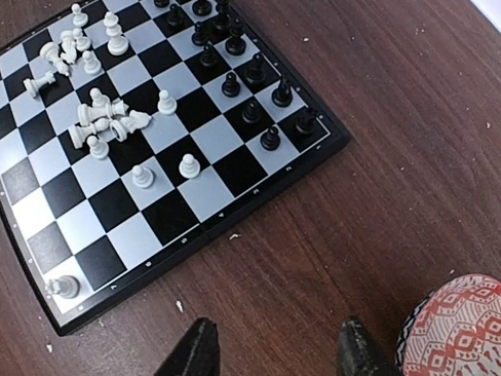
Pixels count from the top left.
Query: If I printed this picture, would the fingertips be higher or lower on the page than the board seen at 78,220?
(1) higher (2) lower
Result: (2) lower
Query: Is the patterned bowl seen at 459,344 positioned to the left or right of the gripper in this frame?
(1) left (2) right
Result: (2) right
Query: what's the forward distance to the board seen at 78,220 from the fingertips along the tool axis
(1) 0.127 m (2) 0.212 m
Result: (1) 0.127 m
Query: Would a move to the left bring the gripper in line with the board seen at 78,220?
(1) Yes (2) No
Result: (1) Yes
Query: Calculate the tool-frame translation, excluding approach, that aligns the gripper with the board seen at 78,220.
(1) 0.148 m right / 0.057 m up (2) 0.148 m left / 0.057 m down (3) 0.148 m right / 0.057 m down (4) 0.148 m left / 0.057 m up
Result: (2) 0.148 m left / 0.057 m down
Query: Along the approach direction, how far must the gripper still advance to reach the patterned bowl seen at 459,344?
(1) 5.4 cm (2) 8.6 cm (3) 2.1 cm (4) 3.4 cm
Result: (2) 8.6 cm
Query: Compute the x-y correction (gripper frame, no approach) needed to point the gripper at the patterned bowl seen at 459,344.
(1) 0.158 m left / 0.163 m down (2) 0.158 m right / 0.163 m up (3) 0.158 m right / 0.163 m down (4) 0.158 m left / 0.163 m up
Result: (3) 0.158 m right / 0.163 m down
